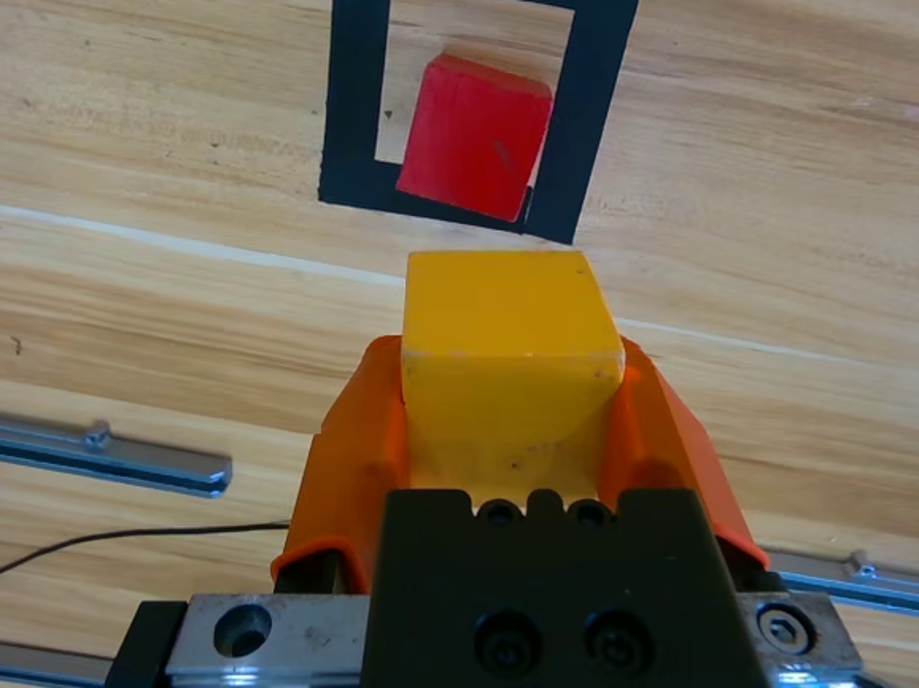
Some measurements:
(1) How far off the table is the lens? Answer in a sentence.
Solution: It's 236 millimetres up.
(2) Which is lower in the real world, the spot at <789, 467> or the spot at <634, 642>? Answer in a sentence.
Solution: It's the spot at <789, 467>.
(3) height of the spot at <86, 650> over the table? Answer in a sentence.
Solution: Its height is 0 millimetres.
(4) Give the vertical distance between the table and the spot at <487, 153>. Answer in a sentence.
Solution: Its height is 41 millimetres.
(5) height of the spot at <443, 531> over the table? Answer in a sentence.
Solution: It's 180 millimetres up.
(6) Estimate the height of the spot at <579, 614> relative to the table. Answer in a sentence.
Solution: It's 191 millimetres up.
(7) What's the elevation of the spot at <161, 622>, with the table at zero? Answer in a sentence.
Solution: Its height is 187 millimetres.
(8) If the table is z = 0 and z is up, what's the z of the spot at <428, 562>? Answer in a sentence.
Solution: It's 185 millimetres up.
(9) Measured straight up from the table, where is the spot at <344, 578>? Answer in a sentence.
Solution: Its height is 176 millimetres.
